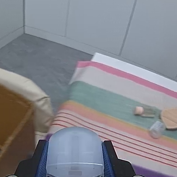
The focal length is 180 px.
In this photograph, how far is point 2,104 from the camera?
0.828ft

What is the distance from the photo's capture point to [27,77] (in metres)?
1.15

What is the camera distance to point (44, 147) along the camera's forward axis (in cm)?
10.7

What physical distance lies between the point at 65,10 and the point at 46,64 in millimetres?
442

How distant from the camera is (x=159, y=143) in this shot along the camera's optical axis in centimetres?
40.7

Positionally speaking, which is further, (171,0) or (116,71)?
(171,0)

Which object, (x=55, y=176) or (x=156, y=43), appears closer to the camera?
(x=55, y=176)

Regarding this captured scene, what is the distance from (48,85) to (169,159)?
90.1 centimetres

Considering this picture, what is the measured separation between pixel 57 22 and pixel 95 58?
36.17 inches

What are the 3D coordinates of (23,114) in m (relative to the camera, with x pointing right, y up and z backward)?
(-0.092, -0.036, -0.244)

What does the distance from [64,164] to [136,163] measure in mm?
301

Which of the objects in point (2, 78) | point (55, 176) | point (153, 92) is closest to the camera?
point (55, 176)

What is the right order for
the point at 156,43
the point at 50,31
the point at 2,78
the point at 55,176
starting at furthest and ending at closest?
1. the point at 50,31
2. the point at 156,43
3. the point at 2,78
4. the point at 55,176

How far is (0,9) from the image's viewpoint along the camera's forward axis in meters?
1.14

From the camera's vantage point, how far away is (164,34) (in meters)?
1.12

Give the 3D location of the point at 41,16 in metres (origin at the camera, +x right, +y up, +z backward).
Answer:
(-0.379, 0.607, -1.389)

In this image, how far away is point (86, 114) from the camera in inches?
16.97

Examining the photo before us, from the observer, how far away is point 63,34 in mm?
1432

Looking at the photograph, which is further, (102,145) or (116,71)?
(116,71)

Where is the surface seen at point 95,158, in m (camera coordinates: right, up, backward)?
(0.005, -0.045, -0.112)

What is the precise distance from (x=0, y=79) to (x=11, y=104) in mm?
163

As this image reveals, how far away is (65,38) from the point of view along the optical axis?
144.9 centimetres

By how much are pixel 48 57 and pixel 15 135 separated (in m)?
1.22
